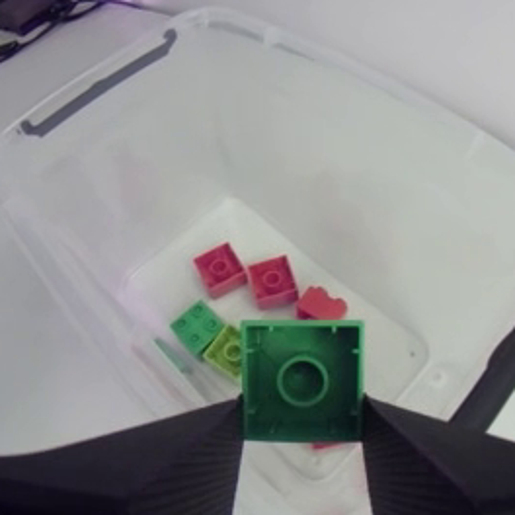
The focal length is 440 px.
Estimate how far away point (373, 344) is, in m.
0.332
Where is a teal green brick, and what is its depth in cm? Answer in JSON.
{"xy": [198, 326], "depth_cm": 31.5}
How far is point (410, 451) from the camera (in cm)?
6.7
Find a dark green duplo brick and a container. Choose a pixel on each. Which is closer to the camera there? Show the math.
Dark green duplo brick: pixel (301, 354), depth ~ 10.6 cm
Container: pixel (229, 137), depth ~ 34.2 cm
Comparison: 10.6 < 34.2
Closer: dark green duplo brick
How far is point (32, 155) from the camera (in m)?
0.229
